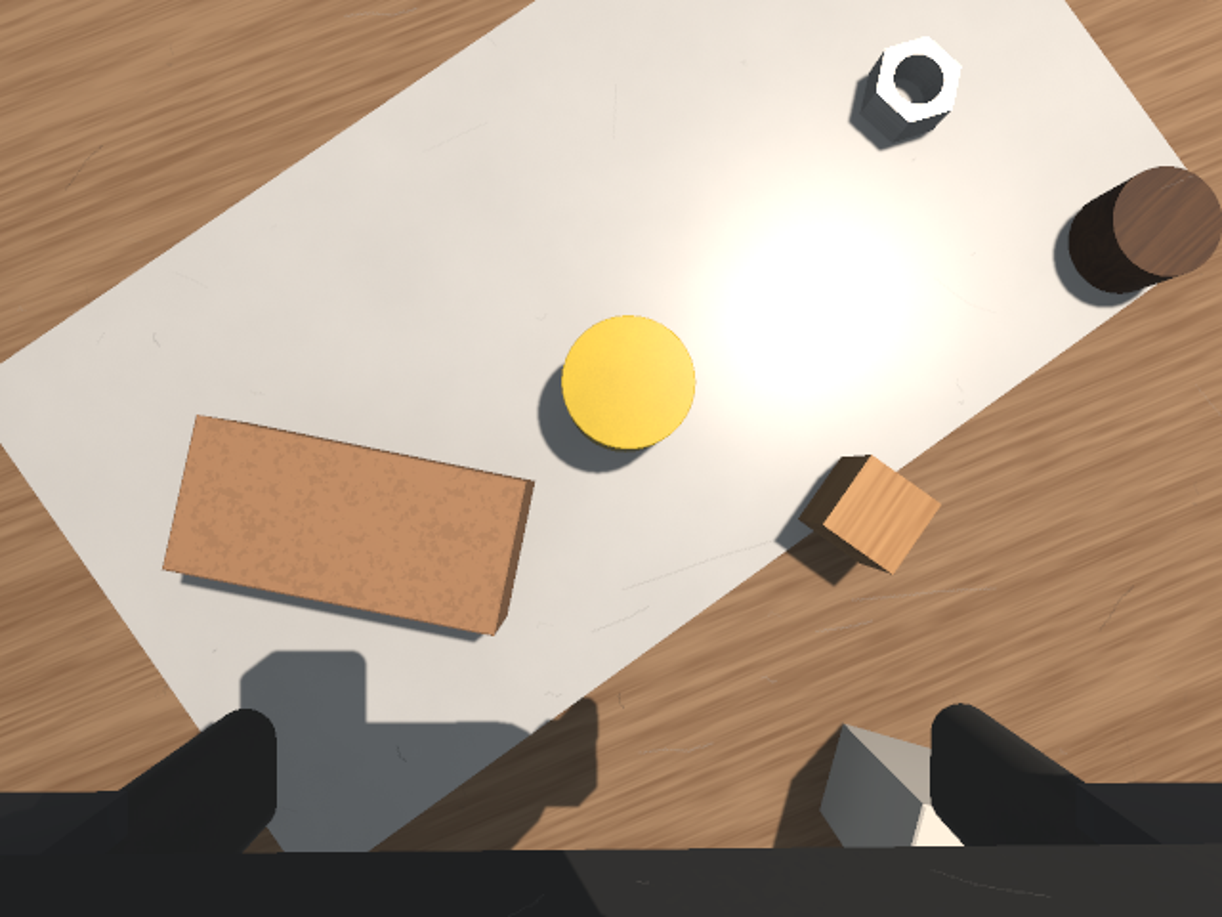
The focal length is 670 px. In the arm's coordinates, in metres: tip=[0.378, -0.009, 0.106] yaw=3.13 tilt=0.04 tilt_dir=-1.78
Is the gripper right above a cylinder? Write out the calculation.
Cylinder: at (627, 383)
Where the gripper would land: (601, 586)
Gap right in the picture ≈ 0.011 m
Gap up in the picture ≈ 0.081 m
Picture right, in the arm's axes = (cos(yaw), sin(yaw)) = (cos(3.13), sin(3.13)) = (-1.000, 0.012)
Picture up, in the arm's axes = (-sin(yaw), cos(yaw)) = (-0.012, -1.000)
Move = gap right * picture right + gap up * picture up = 0.011 * (-1.000, 0.012) + 0.081 * (-0.012, -1.000) = (-0.012, -0.081) m
Target = tip + move = (0.378, -0.009) + (-0.012, -0.081) = (0.366, -0.090) m
Distance to move = sqrt((-0.012)^2 + (-0.081)^2) = 0.082 m
Lined up (within 0.02 m)? 0.082 >= 0.02, so no
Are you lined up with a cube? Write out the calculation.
Cube: at (869, 512)
Where the gripper would land: (601, 586)
Gap right in the picture ≈ 0.102 m
Gap up in the picture ≈ 0.031 m
Picture right, in the arm's axes = (cos(yaw), sin(yaw)) = (cos(3.13), sin(3.13)) = (-1.000, 0.012)
Picture up, in the arm's axes = (-sin(yaw), cos(yaw)) = (-0.012, -1.000)
Move = gap right * picture right + gap up * picture up = 0.102 * (-1.000, 0.012) + 0.031 * (-0.012, -1.000) = (-0.102, -0.030) m
Target = tip + move = (0.378, -0.009) + (-0.102, -0.030) = (0.276, -0.039) m
Distance to move = sqrt((-0.102)^2 + (-0.030)^2) = 0.106 m
Lined up (within 0.02 m)? 0.106 >= 0.02, so no
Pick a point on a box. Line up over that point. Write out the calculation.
Box: at (348, 524)
Where the gripper would land: (601, 586)
Gap right in the picture ≈ -0.091 m
Gap up in the picture ≈ 0.029 m
Picture right, in the arm's axes = (cos(yaw), sin(yaw)) = (cos(3.13), sin(3.13)) = (-1.000, 0.012)
Picture up, in the arm's axes = (-sin(yaw), cos(yaw)) = (-0.012, -1.000)
Move = gap right * picture right + gap up * picture up = -0.091 * (-1.000, 0.012) + 0.029 * (-0.012, -1.000) = (0.091, -0.030) m
Target = tip + move = (0.378, -0.009) + (0.091, -0.030) = (0.469, -0.039) m
Distance to move = sqrt(0.091^2 + (-0.030)^2) = 0.096 m
Already lined up (within 0.02 m)? 0.096 >= 0.02, so no
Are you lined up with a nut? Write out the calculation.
Nut: at (921, 73)
Where the gripper would land: (601, 586)
Gap right in the picture ≈ 0.138 m
Gap up in the picture ≈ 0.216 m
Picture right, in the arm's axes = (cos(yaw), sin(yaw)) = (cos(3.13), sin(3.13)) = (-1.000, 0.012)
Picture up, in the arm's axes = (-sin(yaw), cos(yaw)) = (-0.012, -1.000)
Move = gap right * picture right + gap up * picture up = 0.138 * (-1.000, 0.012) + 0.216 * (-0.012, -1.000) = (-0.141, -0.214) m
Target = tip + move = (0.378, -0.009) + (-0.141, -0.214) = (0.237, -0.223) m
Distance to move = sqrt((-0.141)^2 + (-0.214)^2) = 0.256 m
Lined up (within 0.02 m)? 0.256 >= 0.02, so no
